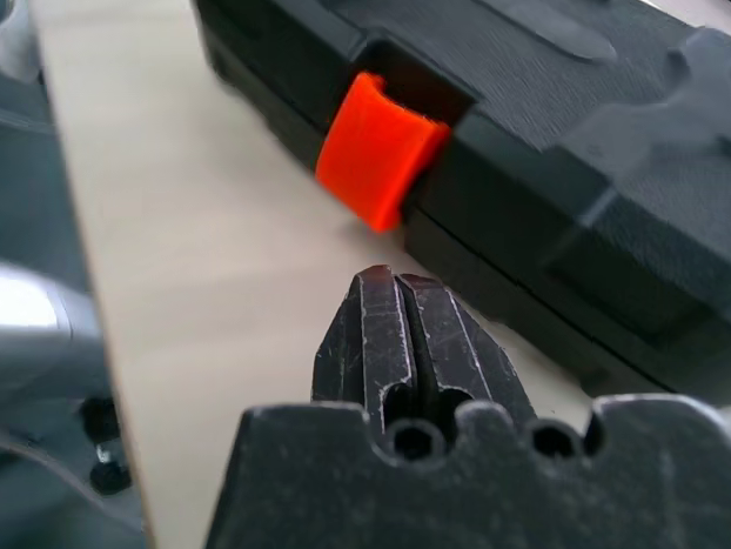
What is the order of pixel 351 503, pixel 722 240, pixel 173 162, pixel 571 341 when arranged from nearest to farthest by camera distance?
pixel 351 503, pixel 722 240, pixel 571 341, pixel 173 162

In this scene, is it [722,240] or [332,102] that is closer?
[722,240]

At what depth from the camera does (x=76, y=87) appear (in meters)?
0.179

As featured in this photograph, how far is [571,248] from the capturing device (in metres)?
0.114

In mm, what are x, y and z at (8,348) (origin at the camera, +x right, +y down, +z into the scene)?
(-240, 50, 306)

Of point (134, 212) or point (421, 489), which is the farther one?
point (134, 212)

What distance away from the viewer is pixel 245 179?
0.166m

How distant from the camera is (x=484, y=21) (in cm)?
14.3

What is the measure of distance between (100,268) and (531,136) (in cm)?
12.7

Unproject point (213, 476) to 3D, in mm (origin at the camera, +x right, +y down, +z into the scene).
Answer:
(-36, 48, 110)

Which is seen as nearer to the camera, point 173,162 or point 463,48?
point 463,48

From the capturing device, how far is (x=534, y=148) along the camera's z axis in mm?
114

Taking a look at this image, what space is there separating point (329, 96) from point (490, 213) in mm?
62

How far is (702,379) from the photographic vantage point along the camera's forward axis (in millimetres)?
115

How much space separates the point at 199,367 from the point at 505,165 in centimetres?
9.6

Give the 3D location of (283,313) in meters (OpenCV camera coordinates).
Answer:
(-0.024, 0.011, 0.138)

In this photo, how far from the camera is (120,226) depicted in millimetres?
146

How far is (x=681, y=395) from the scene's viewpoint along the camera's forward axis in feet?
0.399

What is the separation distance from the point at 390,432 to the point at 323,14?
126 mm

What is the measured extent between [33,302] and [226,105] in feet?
0.803

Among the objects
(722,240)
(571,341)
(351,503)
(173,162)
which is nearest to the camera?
(351,503)

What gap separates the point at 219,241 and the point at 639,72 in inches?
5.54

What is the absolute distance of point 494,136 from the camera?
11.7 centimetres
